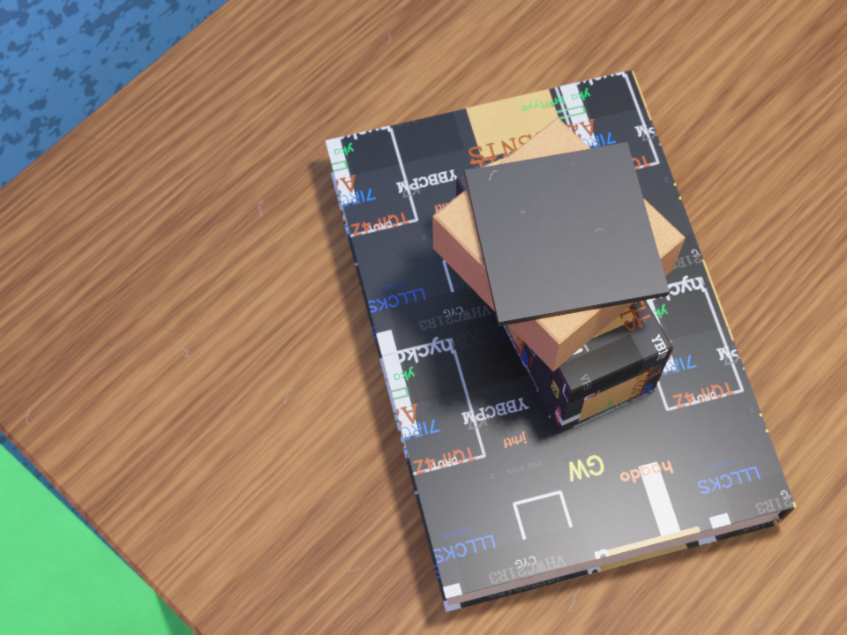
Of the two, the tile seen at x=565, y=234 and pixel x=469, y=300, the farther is pixel x=469, y=300.
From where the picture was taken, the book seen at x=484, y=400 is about twenty inches away.
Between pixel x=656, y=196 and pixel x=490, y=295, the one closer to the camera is pixel x=490, y=295.
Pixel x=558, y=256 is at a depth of seventeen inches.
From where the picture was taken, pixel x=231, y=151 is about twenty-three inches away.
